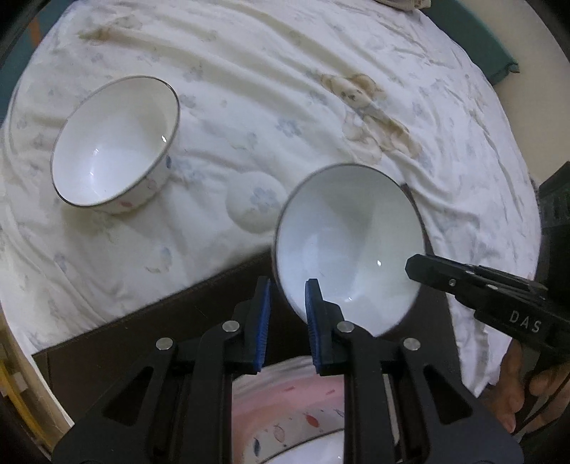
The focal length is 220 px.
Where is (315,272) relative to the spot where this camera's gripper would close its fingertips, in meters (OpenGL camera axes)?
(0.021, 0.003, -0.027)

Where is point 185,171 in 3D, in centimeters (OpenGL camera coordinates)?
(-8.3, 4.8, -16.3)

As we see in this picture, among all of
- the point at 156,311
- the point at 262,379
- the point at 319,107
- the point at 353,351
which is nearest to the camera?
the point at 353,351

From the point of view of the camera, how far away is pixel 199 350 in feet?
0.21

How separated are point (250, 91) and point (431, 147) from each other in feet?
0.76

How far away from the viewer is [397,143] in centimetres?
21.9

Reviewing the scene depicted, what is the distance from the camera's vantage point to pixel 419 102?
0.774 ft

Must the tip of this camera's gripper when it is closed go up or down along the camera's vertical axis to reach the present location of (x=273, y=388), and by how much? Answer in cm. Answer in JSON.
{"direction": "down", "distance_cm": 7.2}

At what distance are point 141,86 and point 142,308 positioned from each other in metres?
0.18

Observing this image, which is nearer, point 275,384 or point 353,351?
point 353,351

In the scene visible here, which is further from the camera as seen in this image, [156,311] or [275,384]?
[156,311]

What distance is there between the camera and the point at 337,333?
0.08 m

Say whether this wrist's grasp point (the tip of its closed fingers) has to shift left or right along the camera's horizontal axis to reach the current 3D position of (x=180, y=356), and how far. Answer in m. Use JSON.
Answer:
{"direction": "left", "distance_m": 0.039}

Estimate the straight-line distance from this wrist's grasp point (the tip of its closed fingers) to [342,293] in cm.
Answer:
5.3

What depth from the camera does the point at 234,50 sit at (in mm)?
186

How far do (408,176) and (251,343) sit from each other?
234 mm

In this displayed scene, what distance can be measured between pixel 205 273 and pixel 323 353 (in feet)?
0.38

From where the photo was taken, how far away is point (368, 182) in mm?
150

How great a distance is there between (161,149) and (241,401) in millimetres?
205

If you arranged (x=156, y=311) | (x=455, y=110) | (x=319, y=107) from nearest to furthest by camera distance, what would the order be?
(x=156, y=311) < (x=319, y=107) < (x=455, y=110)

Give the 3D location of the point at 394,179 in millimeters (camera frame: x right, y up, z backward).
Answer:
(119, 54, -216)

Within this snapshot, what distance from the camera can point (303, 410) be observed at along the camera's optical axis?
0.441ft

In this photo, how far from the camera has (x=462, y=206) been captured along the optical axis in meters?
0.22

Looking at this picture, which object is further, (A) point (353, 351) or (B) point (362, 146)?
(B) point (362, 146)

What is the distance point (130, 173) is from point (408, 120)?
31.0 centimetres

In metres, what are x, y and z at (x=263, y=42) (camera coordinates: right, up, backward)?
(-0.028, 0.231, -0.198)

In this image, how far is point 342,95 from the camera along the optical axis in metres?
0.21
